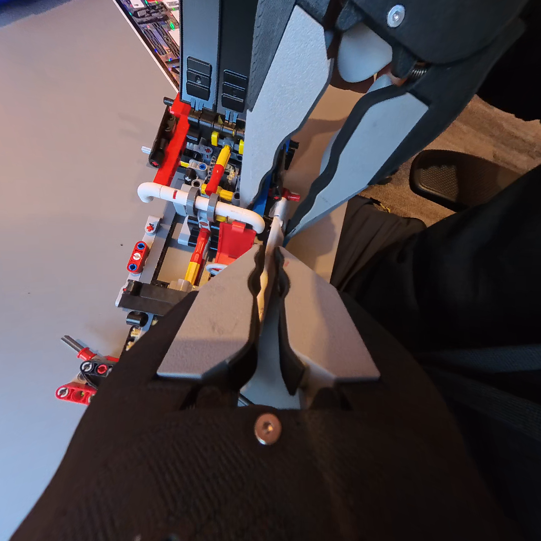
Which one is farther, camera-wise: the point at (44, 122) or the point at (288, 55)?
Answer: The point at (44, 122) is further away.
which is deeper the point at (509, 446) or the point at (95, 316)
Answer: The point at (95, 316) is farther.
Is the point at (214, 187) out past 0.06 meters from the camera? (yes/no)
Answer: Yes.
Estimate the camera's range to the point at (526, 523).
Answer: Around 0.108 meters.
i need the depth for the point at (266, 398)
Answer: It's roughly 0.175 meters from the lens.
